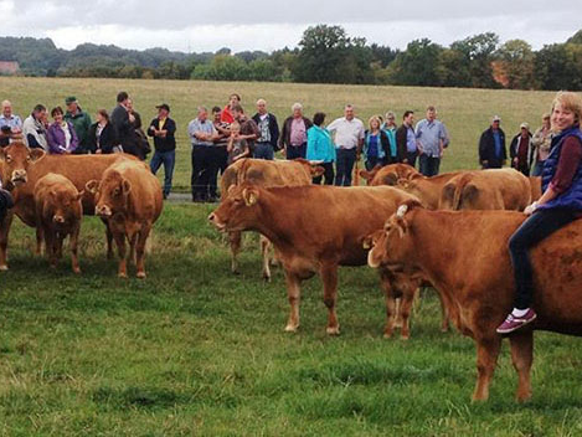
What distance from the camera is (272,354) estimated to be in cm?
1118

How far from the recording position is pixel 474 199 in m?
16.2

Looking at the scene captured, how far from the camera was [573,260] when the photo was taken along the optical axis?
859 cm

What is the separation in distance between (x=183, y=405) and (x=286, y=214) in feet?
14.9

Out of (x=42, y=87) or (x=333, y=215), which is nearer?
(x=333, y=215)

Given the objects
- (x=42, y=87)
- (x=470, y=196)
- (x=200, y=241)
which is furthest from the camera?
(x=42, y=87)

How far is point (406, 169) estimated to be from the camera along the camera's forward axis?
18.4 meters

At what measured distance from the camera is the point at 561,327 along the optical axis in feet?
29.1

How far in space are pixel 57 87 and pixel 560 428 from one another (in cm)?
5915

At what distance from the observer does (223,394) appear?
9.20 m

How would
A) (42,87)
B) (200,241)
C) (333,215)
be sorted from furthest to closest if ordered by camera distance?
1. (42,87)
2. (200,241)
3. (333,215)

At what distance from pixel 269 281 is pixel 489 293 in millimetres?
8058

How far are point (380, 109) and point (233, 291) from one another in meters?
48.0

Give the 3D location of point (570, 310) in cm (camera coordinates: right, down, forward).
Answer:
(211, 70, 869)

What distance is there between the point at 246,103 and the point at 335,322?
50.9 meters

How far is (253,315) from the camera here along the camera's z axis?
548 inches

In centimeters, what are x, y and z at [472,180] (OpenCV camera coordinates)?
(258, -54, 1631)

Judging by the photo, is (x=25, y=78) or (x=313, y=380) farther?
(x=25, y=78)

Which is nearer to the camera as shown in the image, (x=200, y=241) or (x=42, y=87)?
(x=200, y=241)

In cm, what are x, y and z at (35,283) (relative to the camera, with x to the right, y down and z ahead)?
(-350, 89, 1562)

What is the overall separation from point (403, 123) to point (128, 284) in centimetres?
1191

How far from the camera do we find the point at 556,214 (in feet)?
28.6

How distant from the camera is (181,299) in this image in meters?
14.8
